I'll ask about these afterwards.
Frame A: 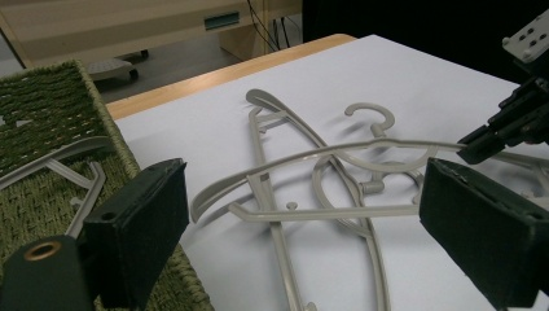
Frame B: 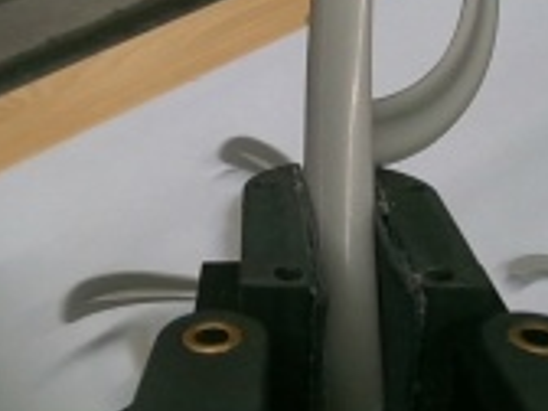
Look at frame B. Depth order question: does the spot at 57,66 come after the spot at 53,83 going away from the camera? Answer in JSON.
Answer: {"result": true}
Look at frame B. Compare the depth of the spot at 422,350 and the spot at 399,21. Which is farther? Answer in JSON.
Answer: {"result": "spot at 399,21"}
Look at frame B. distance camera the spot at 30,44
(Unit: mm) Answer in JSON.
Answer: {"result_mm": 1503}
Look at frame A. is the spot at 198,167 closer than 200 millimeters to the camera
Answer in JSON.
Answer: {"result": false}
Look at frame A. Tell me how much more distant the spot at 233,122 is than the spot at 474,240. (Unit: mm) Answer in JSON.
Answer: {"result_mm": 338}
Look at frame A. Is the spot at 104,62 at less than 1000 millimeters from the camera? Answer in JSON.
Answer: {"result": false}
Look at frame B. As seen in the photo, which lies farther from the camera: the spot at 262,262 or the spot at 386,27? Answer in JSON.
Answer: {"result": "spot at 386,27"}
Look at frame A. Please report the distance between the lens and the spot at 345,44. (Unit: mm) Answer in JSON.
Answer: {"result_mm": 638}
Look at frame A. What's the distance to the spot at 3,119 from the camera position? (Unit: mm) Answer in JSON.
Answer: {"result_mm": 286}
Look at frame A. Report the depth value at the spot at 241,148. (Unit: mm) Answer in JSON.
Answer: {"result_mm": 369}
